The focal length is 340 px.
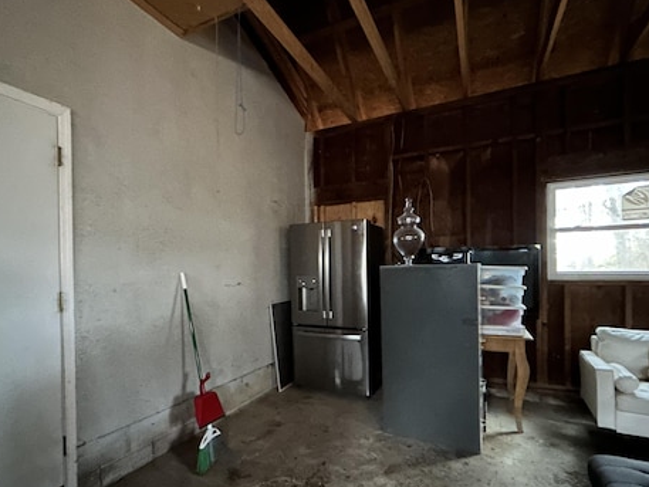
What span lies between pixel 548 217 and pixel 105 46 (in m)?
4.27

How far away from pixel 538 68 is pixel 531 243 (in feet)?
5.80

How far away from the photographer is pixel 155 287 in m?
2.26

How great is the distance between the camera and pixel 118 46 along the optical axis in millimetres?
2151

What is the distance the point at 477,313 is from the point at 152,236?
2.28 metres

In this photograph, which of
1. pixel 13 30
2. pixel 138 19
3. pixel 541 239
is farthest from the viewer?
pixel 541 239

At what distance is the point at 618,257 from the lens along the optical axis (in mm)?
3851

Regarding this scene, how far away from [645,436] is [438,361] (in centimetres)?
136

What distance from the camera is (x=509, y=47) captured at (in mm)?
4158

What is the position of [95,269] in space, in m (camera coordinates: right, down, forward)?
(-1.37, 0.16, 1.86)

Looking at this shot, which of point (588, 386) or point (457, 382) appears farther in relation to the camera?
point (588, 386)

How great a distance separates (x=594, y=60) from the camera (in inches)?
161

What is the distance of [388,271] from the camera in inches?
106

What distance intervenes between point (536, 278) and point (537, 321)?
1.50 ft

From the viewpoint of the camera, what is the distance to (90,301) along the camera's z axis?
1.81 m

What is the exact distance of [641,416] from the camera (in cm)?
251

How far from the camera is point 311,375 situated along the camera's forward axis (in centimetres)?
363

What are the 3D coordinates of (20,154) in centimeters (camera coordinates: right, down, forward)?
(-151, -44, 154)

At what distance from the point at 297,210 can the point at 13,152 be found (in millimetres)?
3137

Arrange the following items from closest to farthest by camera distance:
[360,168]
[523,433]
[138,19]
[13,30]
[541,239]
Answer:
[13,30] → [138,19] → [523,433] → [541,239] → [360,168]

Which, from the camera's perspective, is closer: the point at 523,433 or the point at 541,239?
the point at 523,433

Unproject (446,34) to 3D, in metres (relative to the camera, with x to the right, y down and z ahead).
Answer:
(1.22, -2.16, 4.10)

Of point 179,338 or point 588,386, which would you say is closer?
point 179,338
